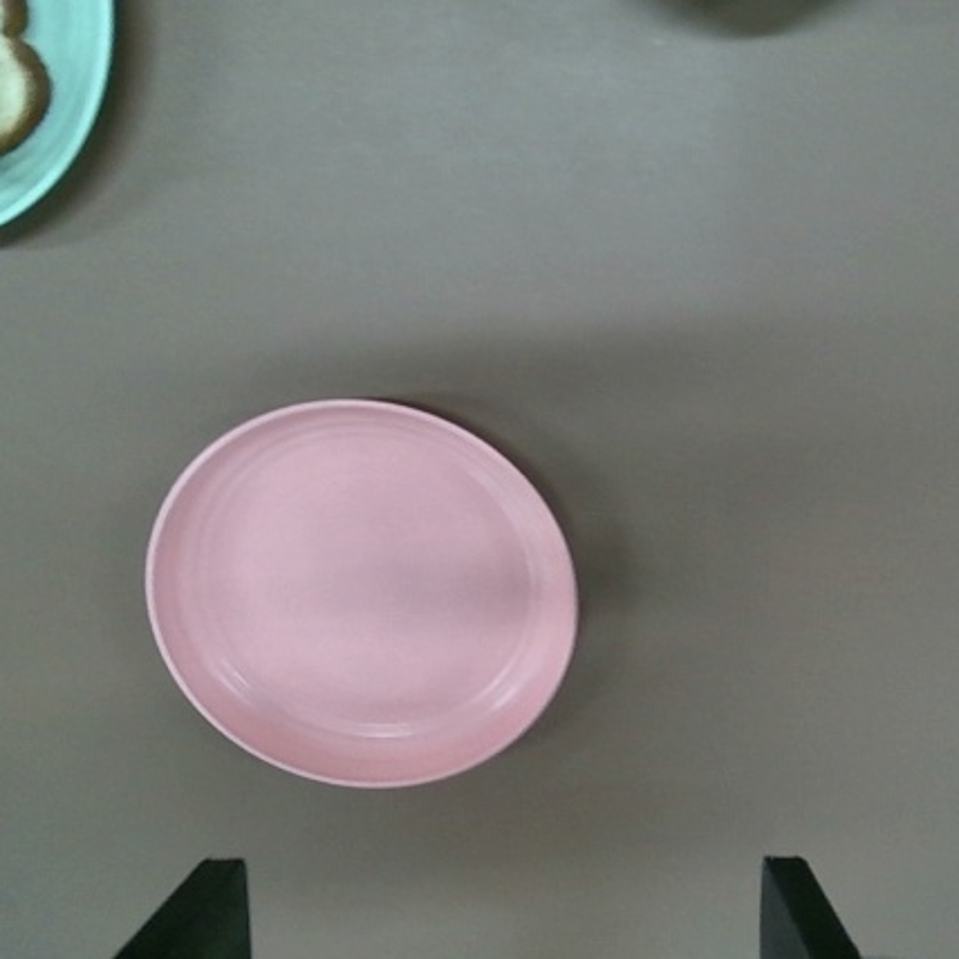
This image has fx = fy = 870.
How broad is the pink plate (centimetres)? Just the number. 19.6
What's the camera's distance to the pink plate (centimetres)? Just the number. 41.9
